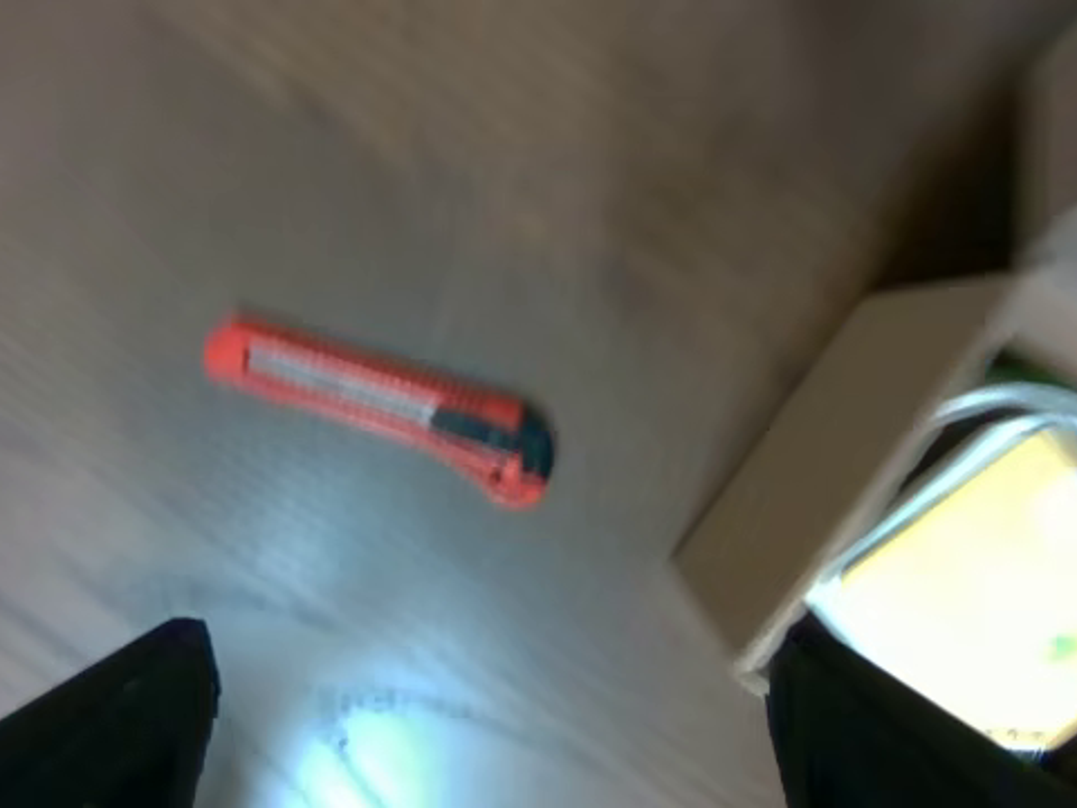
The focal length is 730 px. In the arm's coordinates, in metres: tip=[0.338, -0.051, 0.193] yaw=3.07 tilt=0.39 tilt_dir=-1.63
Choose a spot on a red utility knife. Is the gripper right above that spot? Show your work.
Red utility knife: at (474, 425)
Where the gripper would land: (490, 460)
Gap right in the image ~ -0.006 m
Gap up in the image ~ 0.014 m
Image right, in the arm's axes = (cos(yaw), sin(yaw)) = (cos(3.07), sin(3.07)) = (-0.997, 0.072)
Image up, in the arm's axes = (-sin(yaw), cos(yaw)) = (-0.072, -0.997)
Move = gap right * image right + gap up * image up = -0.006 * (-0.997, 0.072) + 0.014 * (-0.072, -0.997) = (0.005, -0.014) m
New position = tip + move = (0.338, -0.051) + (0.005, -0.014) = (0.343, -0.065) m
Distance to move = sqrt(0.005**2 + (-0.014)**2) = 0.015 m
Lined up (within 0.02 m)? 0.015 < 0.02, so yes
